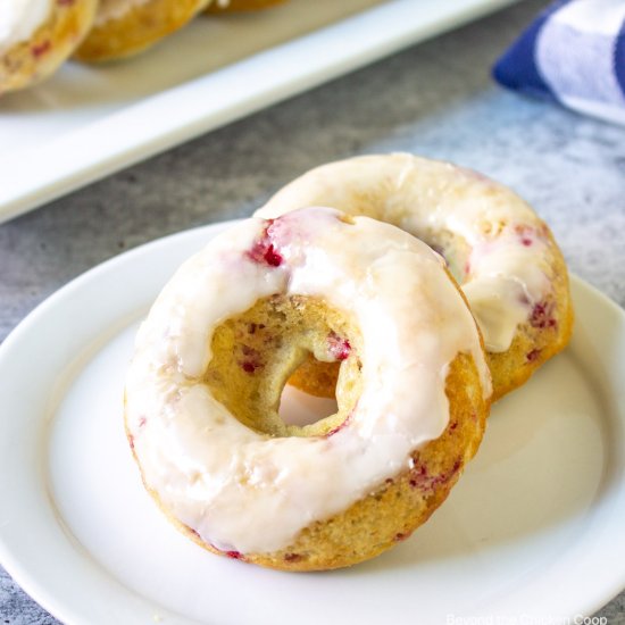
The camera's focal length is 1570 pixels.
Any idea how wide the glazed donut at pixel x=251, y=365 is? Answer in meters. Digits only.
0.078

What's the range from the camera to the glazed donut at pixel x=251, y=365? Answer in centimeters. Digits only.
34.6

